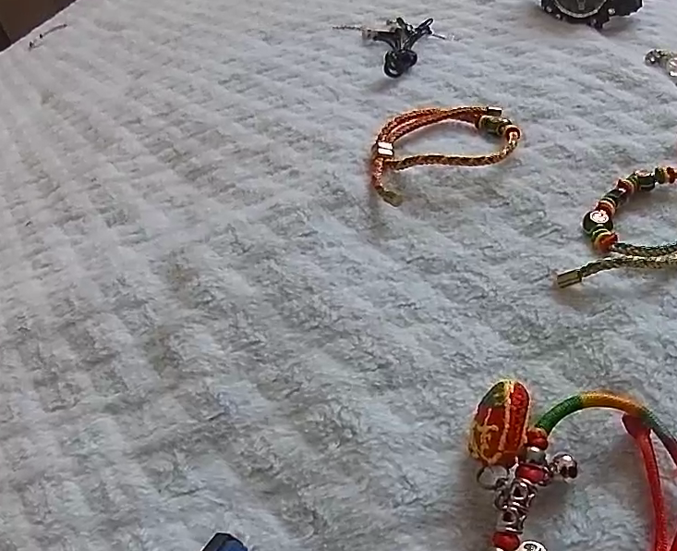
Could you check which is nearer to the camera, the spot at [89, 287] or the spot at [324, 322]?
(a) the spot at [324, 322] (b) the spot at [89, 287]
a

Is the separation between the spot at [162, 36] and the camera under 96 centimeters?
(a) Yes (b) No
a

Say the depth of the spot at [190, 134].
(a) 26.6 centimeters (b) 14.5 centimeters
a

